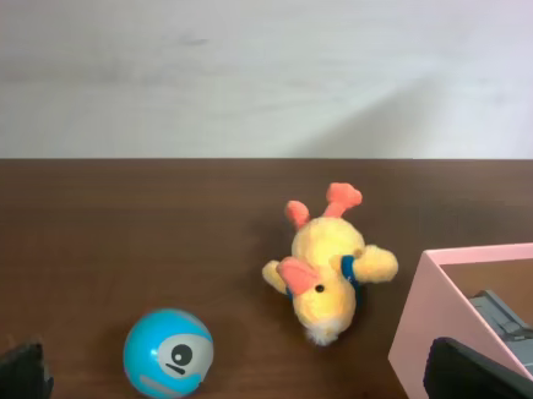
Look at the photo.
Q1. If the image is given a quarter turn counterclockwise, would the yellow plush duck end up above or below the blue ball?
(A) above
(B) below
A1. (A)

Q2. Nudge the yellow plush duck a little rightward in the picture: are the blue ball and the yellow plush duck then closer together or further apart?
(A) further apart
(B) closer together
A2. (A)

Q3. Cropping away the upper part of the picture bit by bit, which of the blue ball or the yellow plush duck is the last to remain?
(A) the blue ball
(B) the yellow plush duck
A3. (A)

